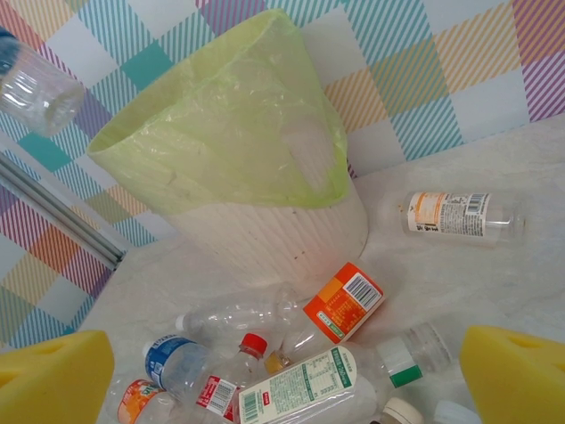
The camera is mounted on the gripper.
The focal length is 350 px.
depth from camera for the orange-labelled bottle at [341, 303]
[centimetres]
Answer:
The camera is 36.9 centimeters from the orange-labelled bottle at [341, 303].
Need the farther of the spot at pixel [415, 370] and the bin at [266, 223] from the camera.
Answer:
The more distant is the bin at [266, 223].
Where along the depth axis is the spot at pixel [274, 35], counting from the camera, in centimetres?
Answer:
31.8 centimeters or so.
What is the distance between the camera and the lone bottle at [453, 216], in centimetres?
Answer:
The camera is 37.8 centimeters from the lone bottle at [453, 216].
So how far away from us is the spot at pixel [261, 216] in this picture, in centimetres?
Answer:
Around 36.6 centimeters.
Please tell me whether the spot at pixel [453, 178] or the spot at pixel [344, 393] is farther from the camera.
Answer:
That's the spot at pixel [453, 178].
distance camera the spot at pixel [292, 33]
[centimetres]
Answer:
It's roughly 33.7 centimeters from the lens.
